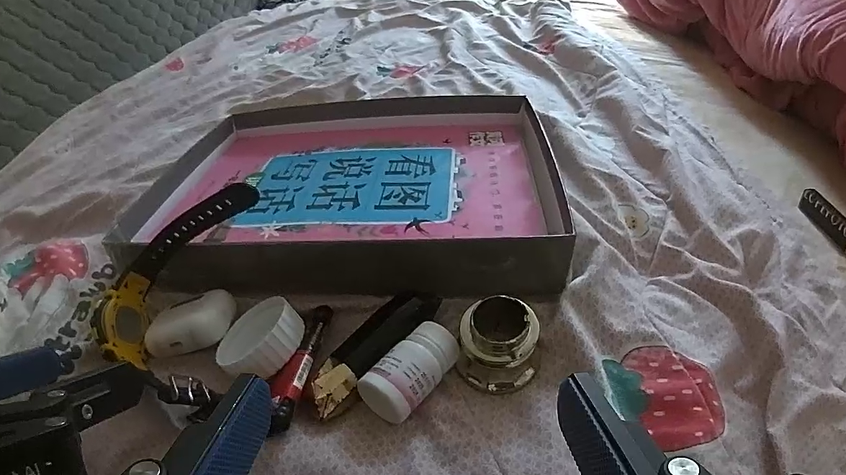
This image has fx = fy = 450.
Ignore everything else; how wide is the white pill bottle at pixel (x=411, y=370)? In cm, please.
roughly 2.6 centimeters
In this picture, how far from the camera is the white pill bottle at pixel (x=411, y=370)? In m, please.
The white pill bottle at pixel (x=411, y=370) sits about 0.191 meters away.
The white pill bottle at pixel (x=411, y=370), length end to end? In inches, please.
It comes to about 2.0 inches.
